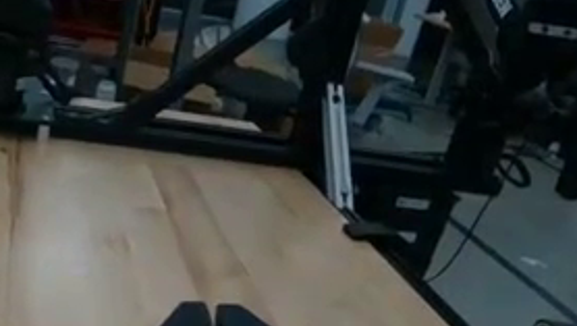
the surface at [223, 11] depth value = 529.7 cm
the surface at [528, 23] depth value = 80.9 cm
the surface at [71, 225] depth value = 53.1 cm
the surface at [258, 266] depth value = 55.5 cm
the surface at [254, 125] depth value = 97.3 cm
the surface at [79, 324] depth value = 40.1 cm
